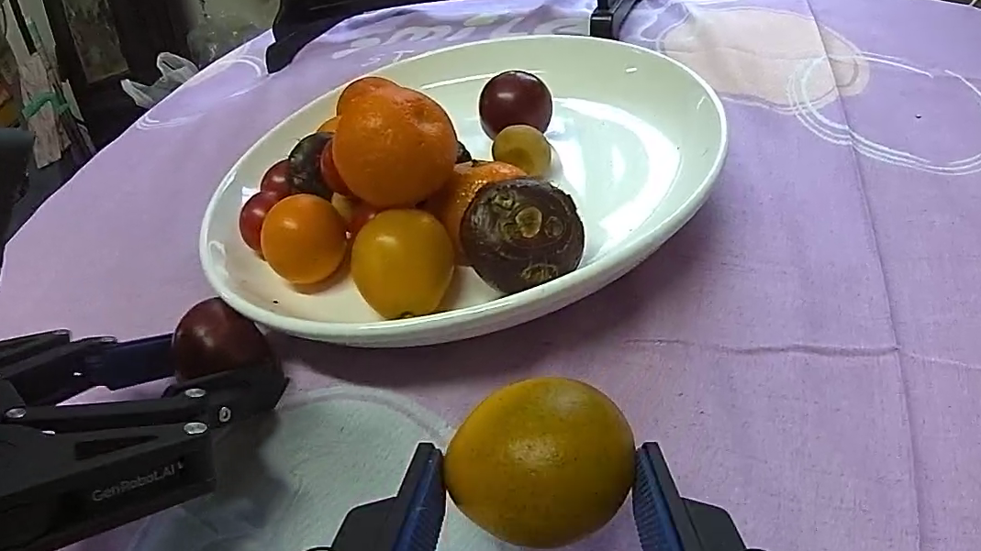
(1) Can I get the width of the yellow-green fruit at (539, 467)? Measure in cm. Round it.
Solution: About 4cm
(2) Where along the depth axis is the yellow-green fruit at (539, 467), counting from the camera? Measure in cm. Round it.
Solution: About 11cm
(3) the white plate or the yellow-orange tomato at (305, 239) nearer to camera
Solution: The yellow-orange tomato
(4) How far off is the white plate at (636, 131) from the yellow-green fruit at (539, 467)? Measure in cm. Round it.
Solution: About 21cm
